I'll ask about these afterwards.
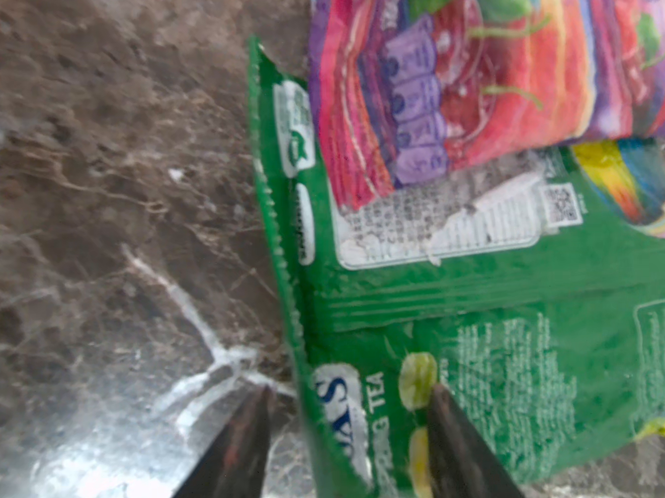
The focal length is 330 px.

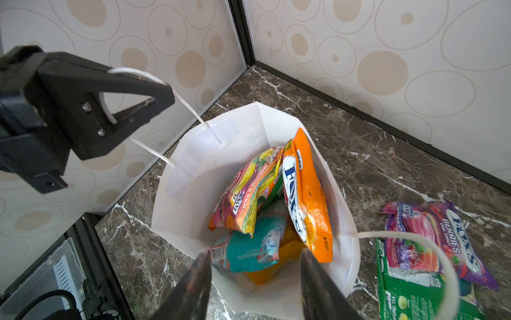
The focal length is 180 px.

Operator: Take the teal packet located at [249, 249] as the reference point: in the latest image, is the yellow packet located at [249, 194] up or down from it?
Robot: Up
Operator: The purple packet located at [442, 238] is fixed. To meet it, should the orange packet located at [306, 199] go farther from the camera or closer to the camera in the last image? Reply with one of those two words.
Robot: Farther
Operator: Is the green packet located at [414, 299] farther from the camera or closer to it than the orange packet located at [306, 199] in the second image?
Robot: Farther
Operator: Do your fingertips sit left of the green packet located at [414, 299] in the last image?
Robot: Yes
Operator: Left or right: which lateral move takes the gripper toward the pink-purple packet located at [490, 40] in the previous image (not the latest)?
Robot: Right
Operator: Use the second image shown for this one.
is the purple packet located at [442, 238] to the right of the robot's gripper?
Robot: Yes
